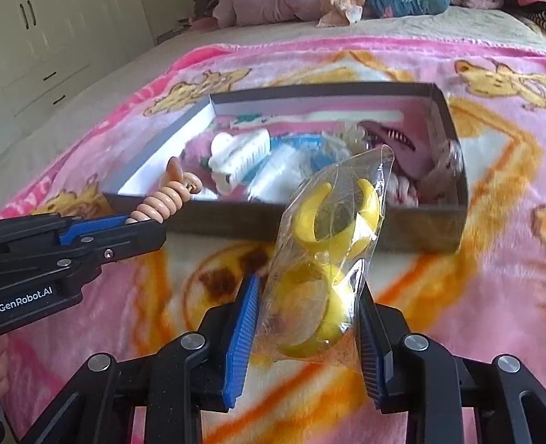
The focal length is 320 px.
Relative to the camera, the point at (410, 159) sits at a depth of 20.9 centimetres.
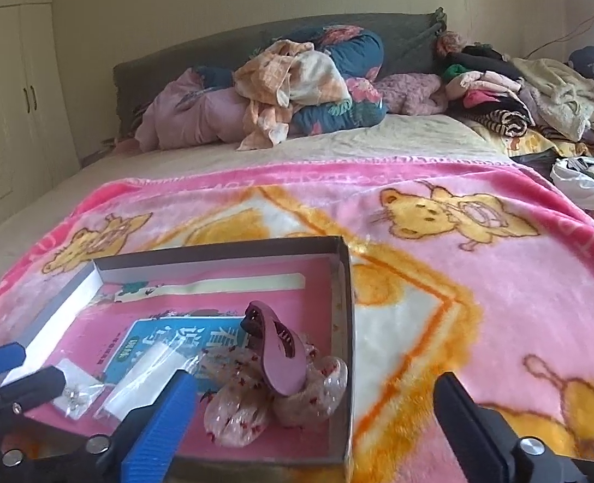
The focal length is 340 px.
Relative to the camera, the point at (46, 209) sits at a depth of 95.8 centimetres.
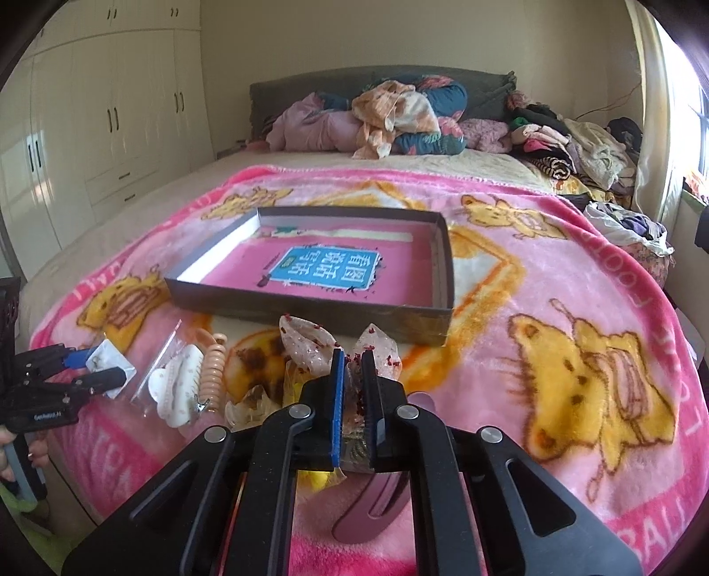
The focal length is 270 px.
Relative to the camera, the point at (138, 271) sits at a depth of 37.0 centimetres.
